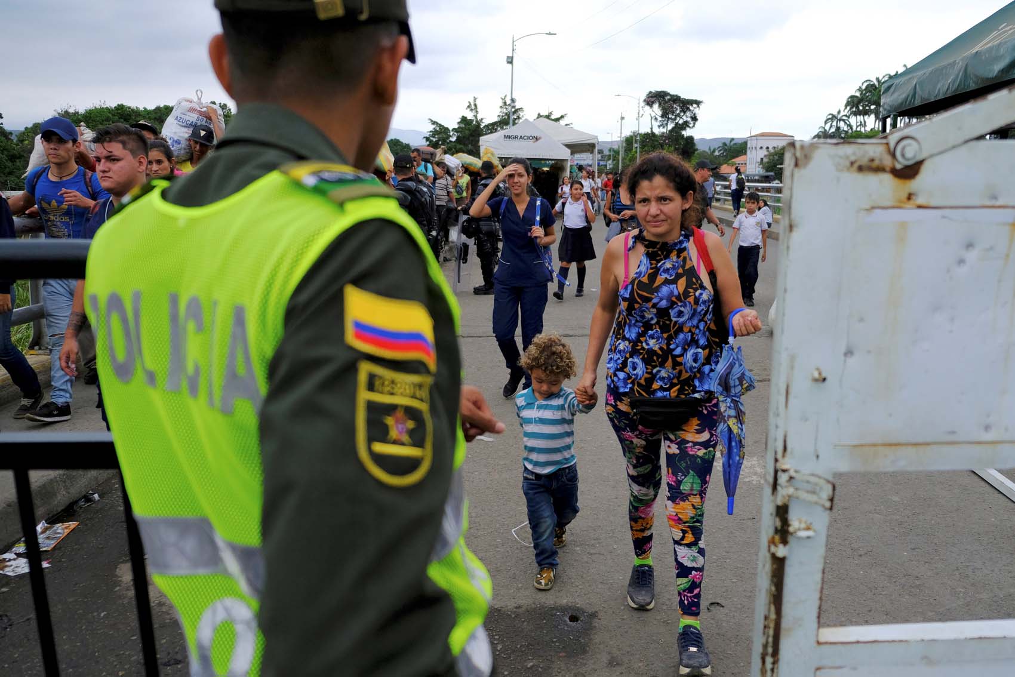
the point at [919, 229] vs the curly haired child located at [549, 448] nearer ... The point at [919, 229].
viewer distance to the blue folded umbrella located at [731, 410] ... 401 centimetres.
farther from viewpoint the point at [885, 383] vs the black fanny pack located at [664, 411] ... The black fanny pack located at [664, 411].
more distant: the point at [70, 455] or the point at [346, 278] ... The point at [70, 455].
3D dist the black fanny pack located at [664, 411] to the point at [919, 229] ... 142 centimetres.
